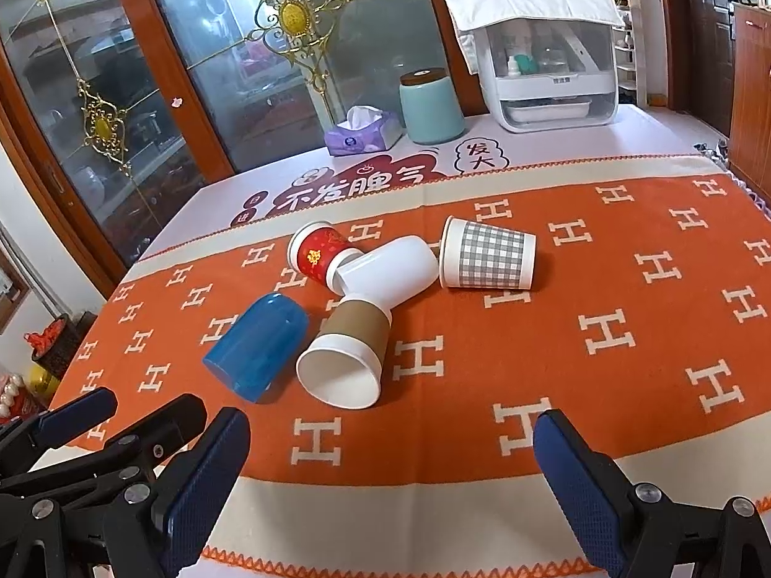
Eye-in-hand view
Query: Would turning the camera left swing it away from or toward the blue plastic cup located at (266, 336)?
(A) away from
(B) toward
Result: B
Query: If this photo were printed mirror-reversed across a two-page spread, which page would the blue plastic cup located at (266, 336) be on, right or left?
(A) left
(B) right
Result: B
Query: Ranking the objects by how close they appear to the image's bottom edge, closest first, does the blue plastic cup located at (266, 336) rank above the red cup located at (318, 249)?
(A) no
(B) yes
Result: B
